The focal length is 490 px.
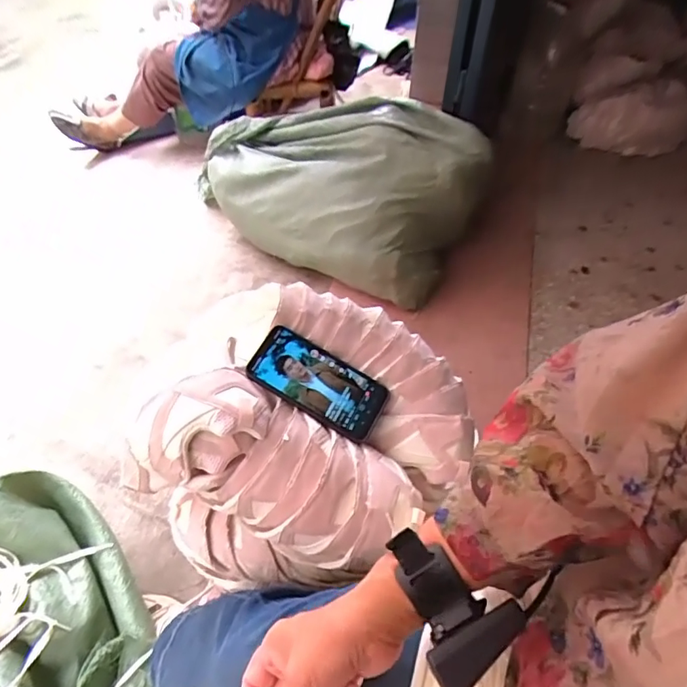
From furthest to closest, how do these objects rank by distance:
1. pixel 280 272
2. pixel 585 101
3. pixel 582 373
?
pixel 585 101
pixel 280 272
pixel 582 373

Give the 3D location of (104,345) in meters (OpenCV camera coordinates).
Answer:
(-0.581, 0.006, 1.201)

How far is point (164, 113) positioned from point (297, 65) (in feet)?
1.711

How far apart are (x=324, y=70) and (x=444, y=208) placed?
0.695m

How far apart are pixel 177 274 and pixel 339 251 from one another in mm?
473

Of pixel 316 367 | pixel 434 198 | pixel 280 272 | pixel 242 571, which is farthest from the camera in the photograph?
pixel 280 272

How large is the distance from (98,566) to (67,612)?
64 millimetres

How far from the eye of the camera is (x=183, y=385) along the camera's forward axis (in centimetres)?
53.5

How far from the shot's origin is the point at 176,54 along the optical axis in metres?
1.517

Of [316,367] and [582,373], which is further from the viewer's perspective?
[316,367]

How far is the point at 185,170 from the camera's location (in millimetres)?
1857

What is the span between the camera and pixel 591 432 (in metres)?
0.284

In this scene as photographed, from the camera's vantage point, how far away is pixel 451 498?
1.112ft

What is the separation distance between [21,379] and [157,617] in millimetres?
777

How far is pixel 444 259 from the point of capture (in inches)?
49.16

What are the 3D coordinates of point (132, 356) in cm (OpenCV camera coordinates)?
(-50.0, 3.0, 117.1)

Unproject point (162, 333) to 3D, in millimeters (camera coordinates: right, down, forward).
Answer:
(-449, -25, 1222)

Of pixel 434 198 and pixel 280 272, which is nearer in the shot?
pixel 434 198

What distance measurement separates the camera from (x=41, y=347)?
49.72 inches

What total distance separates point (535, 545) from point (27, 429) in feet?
3.726

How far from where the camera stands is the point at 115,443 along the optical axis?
3.412ft

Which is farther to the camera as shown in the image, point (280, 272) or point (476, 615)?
point (280, 272)

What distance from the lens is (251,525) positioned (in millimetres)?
554
